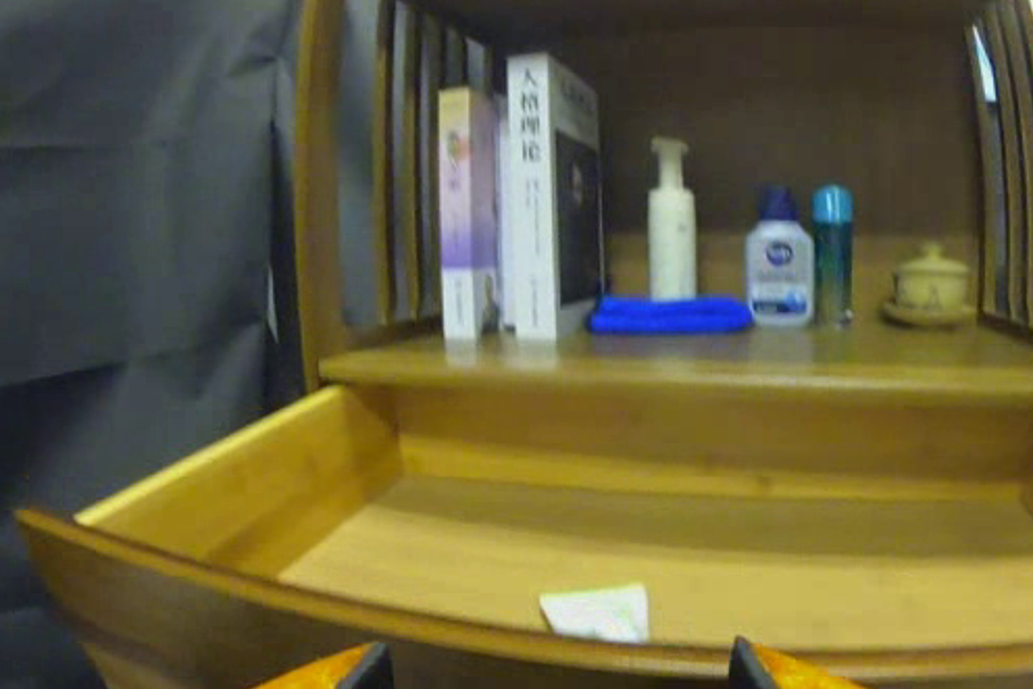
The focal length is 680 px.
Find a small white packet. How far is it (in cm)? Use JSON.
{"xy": [596, 613], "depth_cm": 32.0}
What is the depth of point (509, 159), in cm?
52.0
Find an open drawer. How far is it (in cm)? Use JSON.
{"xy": [688, 558], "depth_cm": 38.2}
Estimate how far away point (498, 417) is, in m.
0.499
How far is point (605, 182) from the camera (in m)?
0.709
